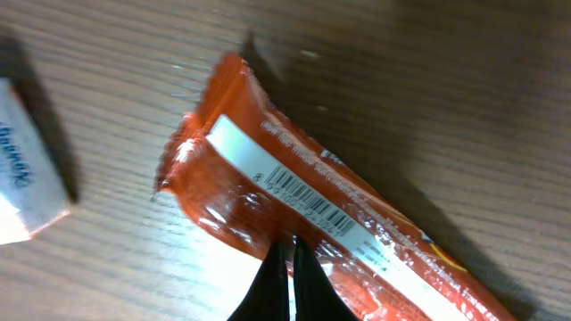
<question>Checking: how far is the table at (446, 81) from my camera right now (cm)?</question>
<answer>about 9.0 cm</answer>
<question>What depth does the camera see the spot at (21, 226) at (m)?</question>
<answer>about 0.095 m</answer>
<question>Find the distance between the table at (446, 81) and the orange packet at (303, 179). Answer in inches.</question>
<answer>about 2.1 in</answer>
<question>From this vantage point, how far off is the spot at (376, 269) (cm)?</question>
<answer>about 9.6 cm</answer>
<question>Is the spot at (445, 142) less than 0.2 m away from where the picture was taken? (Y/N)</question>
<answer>Y</answer>
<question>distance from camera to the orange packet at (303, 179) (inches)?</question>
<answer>about 3.5 in</answer>
